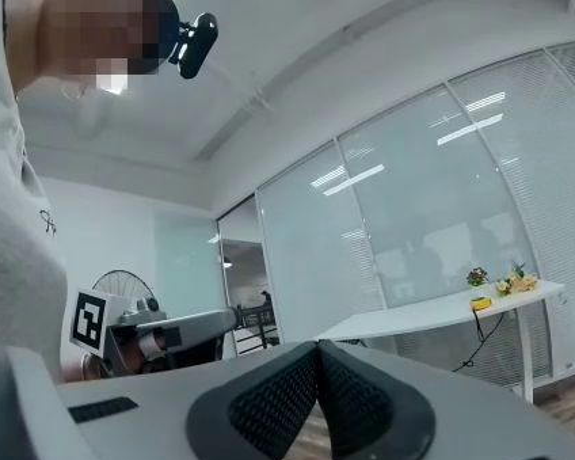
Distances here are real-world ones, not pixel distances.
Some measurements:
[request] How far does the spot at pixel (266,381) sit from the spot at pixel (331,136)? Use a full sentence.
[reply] Between the spot at pixel (331,136) and the spot at pixel (266,381), the distance is 1986 mm.
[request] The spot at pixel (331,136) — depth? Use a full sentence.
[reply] By my estimate, the spot at pixel (331,136) is 1780 mm from the camera.
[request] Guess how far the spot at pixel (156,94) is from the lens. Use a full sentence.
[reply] In camera coordinates, the spot at pixel (156,94) has a depth of 2059 mm.
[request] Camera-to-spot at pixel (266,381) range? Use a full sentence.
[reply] The spot at pixel (266,381) appears at a camera distance of 70 mm.
